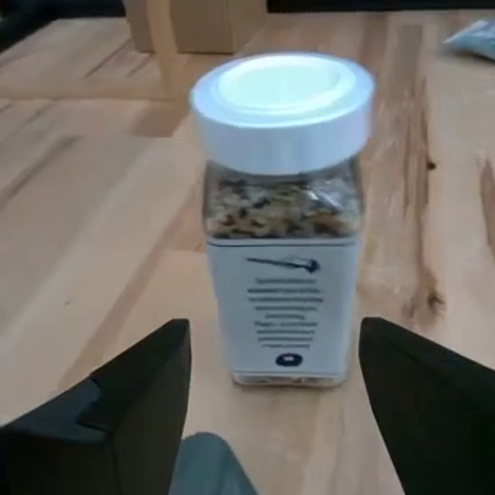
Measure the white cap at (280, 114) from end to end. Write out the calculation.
Physical size ≈ 4.2 cm
Edges: (195, 114), (370, 114)
Size in pixels = 370 − 195 = 175 px
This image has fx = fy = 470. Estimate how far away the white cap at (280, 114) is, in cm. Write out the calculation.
Distance = focal length × physical size / size in pixels = 470 × 4.2 / 175 = 11.3 cm
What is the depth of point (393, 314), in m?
0.20
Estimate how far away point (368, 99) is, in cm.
10.8
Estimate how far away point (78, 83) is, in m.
0.41
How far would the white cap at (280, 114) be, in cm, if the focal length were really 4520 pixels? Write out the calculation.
Distance = focal length × physical size / size in pixels = 4520 × 4.2 / 175 = 108.5 cm
